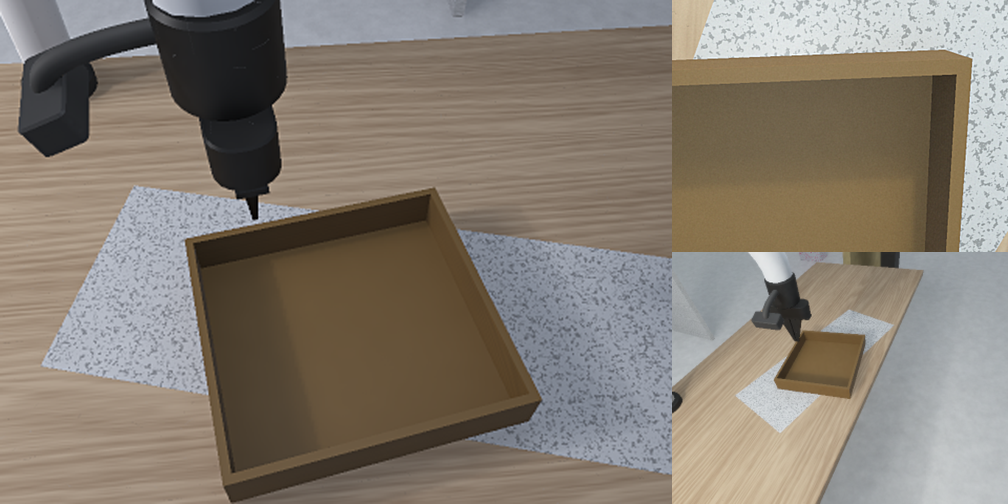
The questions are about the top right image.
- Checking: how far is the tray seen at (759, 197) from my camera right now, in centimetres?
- I'd estimate 28.7 centimetres.
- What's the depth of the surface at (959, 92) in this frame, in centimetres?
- The depth is 23.7 centimetres.
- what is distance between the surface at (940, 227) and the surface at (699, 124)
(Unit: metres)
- About 0.154 metres apart.
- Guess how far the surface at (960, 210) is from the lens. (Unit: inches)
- It's 10.0 inches away.
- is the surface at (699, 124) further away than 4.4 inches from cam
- yep
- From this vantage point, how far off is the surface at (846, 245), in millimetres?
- Roughly 301 millimetres.
